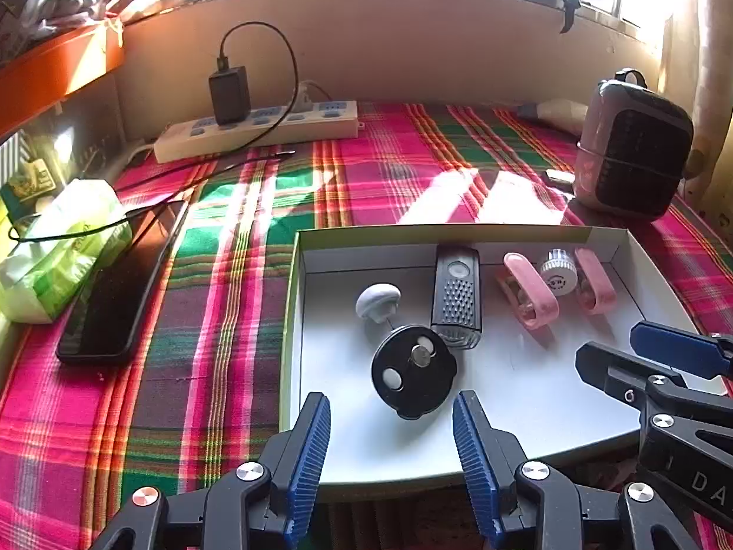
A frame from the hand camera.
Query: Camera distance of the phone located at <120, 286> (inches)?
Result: 8.4 in, roughly.
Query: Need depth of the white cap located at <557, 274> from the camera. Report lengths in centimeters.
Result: 21.2 cm, roughly.
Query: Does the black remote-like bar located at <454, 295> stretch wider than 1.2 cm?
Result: yes
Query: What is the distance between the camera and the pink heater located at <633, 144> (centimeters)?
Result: The depth is 24.2 cm.
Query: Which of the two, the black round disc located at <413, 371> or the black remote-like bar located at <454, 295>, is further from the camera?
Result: It's the black remote-like bar.
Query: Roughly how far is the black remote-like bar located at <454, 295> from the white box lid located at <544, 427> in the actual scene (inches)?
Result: I'd say 3.4 in.
